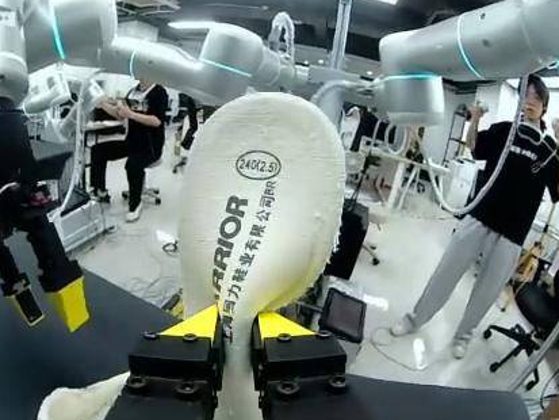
**Which has more distance from the camera: the spot at pixel column 306, row 279 or the spot at pixel column 108, row 301? Answer in a sentence.**
The spot at pixel column 108, row 301 is the more distant one.

**In terms of depth, which comes first from the camera: the spot at pixel column 433, row 123 or the insole at column 256, row 198? Tell me briefly.**
Should be the insole at column 256, row 198.

**quick q: the spot at pixel column 180, row 35 under 10 metres from the cam?**
Yes

**Which is more close to camera, the spot at pixel column 103, row 243 or the spot at pixel column 467, row 99? Answer in a sentence.**
The nearer one is the spot at pixel column 103, row 243.

**Camera-to-spot at pixel column 219, row 122 range? Tell me briefly.**
0.112 metres from the camera.

